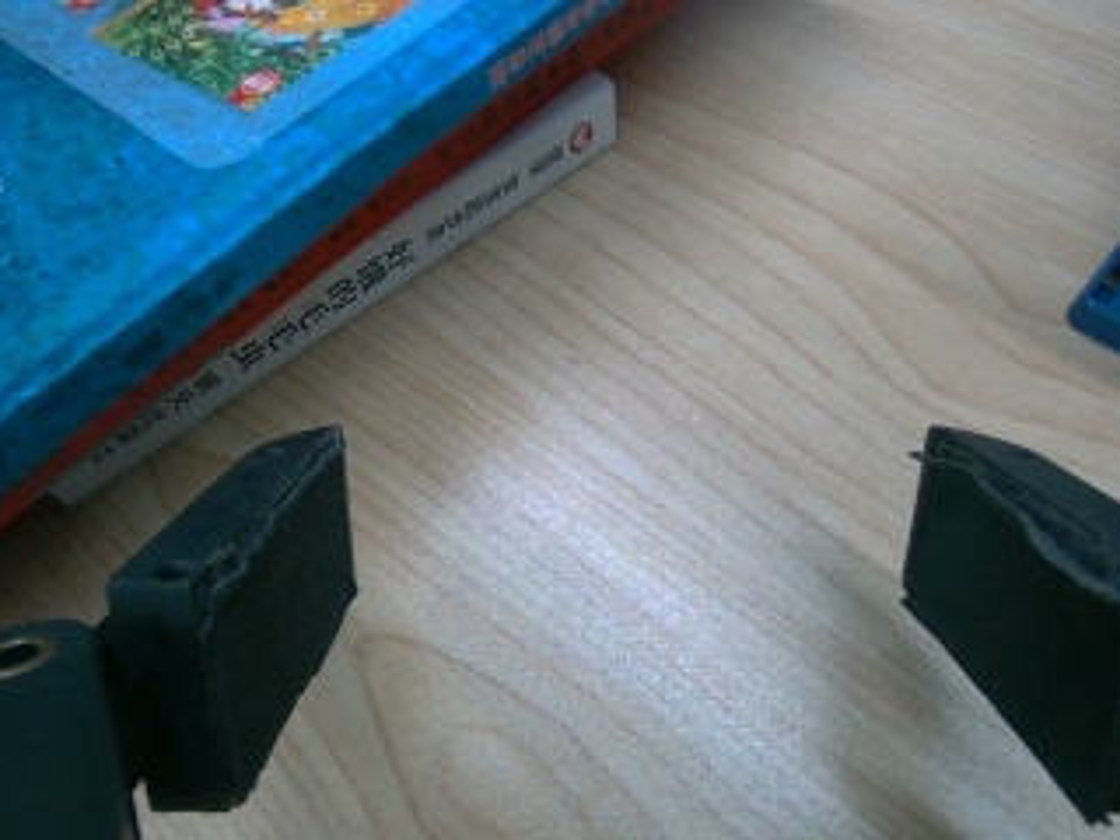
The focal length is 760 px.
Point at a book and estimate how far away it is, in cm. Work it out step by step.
Position in the image: (568, 131)
Opposite edges: (58, 496), (614, 100)
Size in the image = √((614 - 58)² + (496 - 100)²) = 683 px
True size ≈ 12.7 cm
Depth = focal length · true size / size in the image = 760 · 12.7 / 683 = 14.1 cm
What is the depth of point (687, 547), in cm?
11.9
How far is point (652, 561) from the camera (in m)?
0.118
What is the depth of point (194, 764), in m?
0.063
